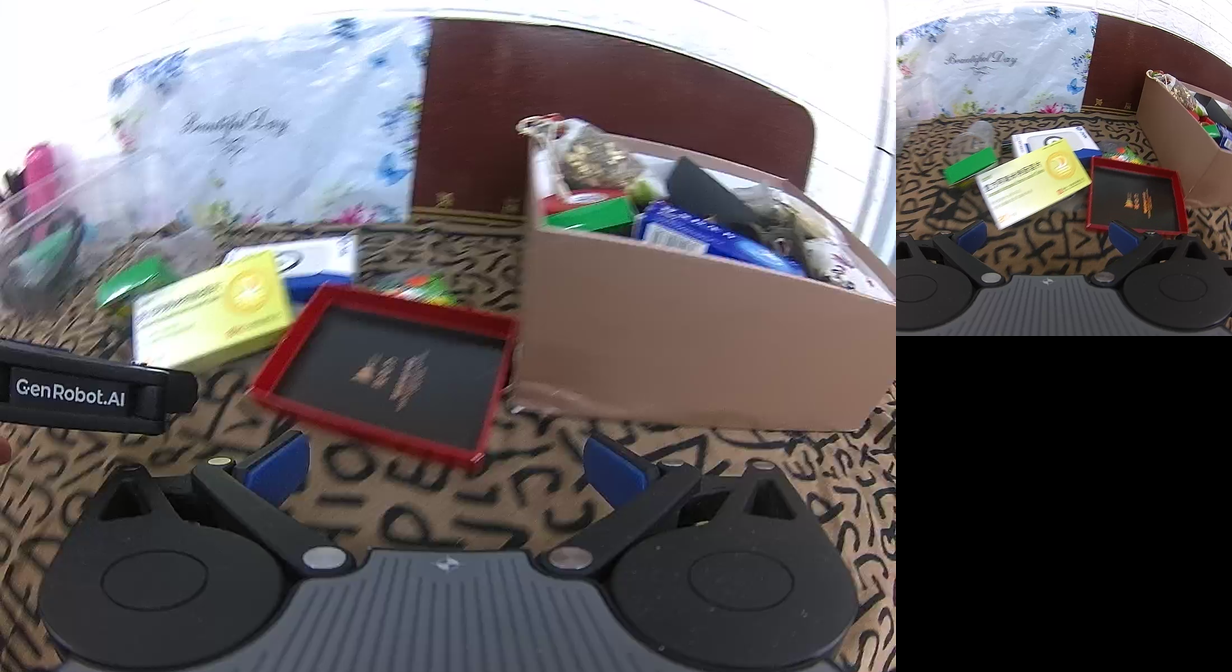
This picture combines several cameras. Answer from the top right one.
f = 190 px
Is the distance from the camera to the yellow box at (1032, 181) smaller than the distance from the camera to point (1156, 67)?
yes
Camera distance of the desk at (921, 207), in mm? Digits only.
199
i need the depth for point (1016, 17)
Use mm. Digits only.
282
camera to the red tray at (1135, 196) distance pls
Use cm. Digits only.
23.9
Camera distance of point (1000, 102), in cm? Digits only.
40.6
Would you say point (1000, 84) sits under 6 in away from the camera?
no
